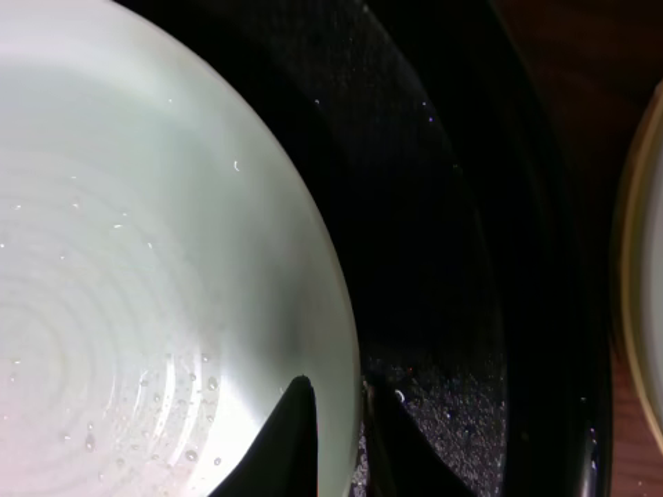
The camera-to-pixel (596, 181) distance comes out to 0.116 m.
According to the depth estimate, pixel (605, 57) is 0.114 m from the camera.
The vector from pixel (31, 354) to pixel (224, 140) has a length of 0.077 m.
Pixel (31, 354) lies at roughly 0.118 m from the camera.
